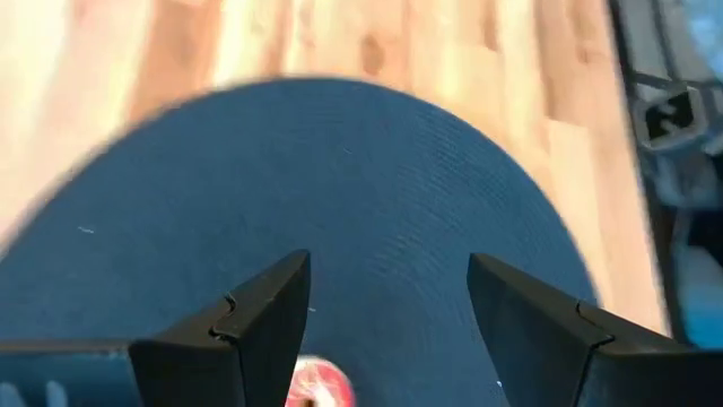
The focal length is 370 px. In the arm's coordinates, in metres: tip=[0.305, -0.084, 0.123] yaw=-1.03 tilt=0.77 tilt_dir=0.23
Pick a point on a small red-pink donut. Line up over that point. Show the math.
Small red-pink donut: at (310, 384)
Where the gripper would land: (325, 309)
Gap right in the image ≈ -0.009 m
Gap up in the image ≈ -0.039 m
Image right, in the arm's axes = (cos(yaw), sin(yaw)) = (cos(-1.03), sin(-1.03)) = (0.515, -0.857)
Image up, in the arm's axes = (-sin(yaw), cos(yaw)) = (0.857, 0.515)
Move = gap right * image right + gap up * image up = -0.009 * (0.515, -0.857) + (-0.039) * (0.857, 0.515) = (-0.038, -0.012) m
Target = tip + move = (0.305, -0.084) + (-0.038, -0.012) = (0.267, -0.096) m
Distance to move = sqrt((-0.038)^2 + (-0.012)^2) = 0.040 m
Lined up before moving (within 0.02 m)? 0.040 >= 0.02, so no
